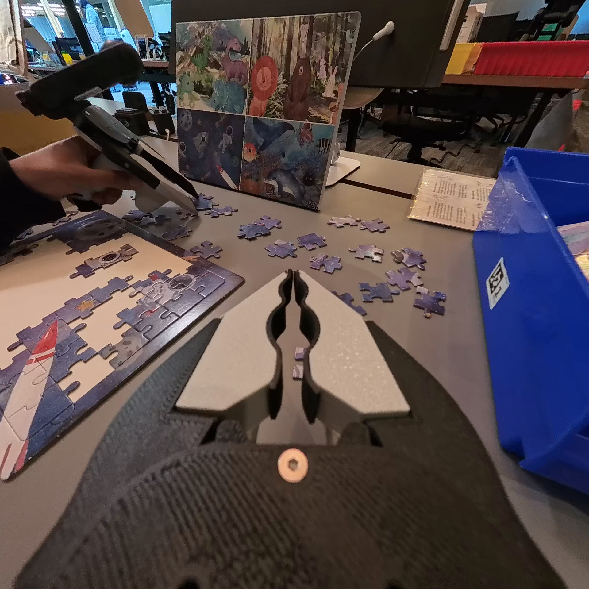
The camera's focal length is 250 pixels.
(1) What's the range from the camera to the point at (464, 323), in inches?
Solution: approximately 9.0 in
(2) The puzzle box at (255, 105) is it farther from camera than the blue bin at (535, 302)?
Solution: yes
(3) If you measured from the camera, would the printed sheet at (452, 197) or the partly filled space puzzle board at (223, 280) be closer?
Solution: the partly filled space puzzle board
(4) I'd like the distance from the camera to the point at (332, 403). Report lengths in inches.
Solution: approximately 2.7 in
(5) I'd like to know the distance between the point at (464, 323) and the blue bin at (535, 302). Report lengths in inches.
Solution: approximately 3.2 in
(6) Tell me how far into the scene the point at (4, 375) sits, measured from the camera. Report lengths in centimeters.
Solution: approximately 19.5 cm
